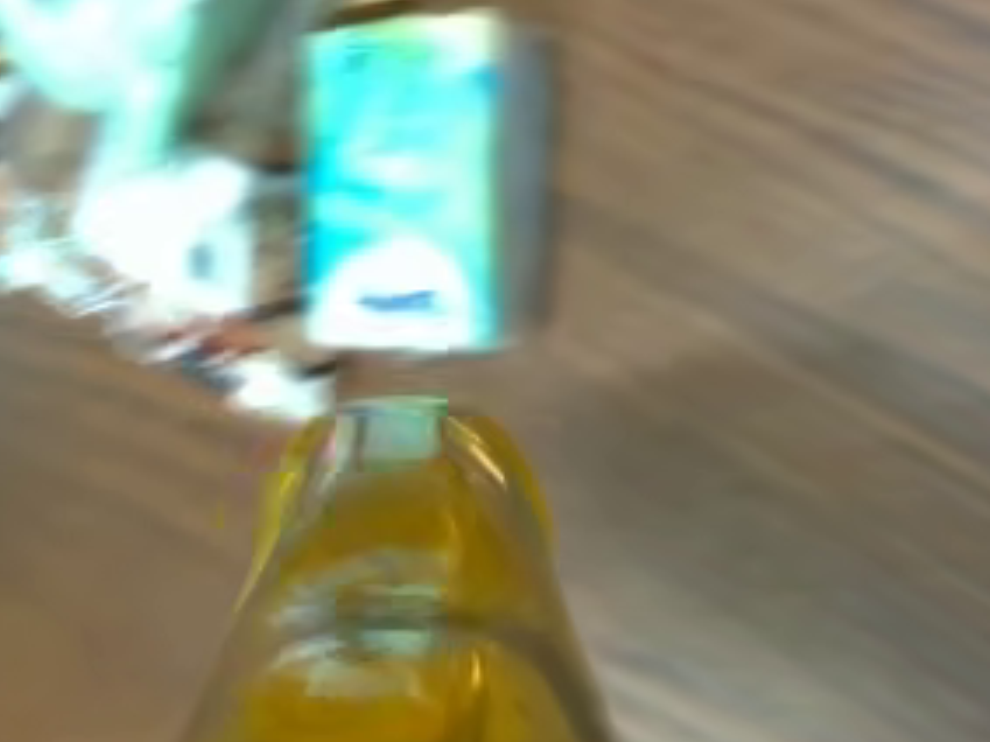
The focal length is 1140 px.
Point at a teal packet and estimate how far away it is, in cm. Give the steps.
Location: (428, 85)
Endpoints: (426, 15), (426, 351)
Size in the image = 351 − 15 = 336 px
True size ≈ 7.5 cm
Distance from the camera = focal length × true size / size in the image = 1140 × 7.5 / 336 = 25.4 cm
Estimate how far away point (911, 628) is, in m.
0.245
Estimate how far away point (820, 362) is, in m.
0.246
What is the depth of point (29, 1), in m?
0.262
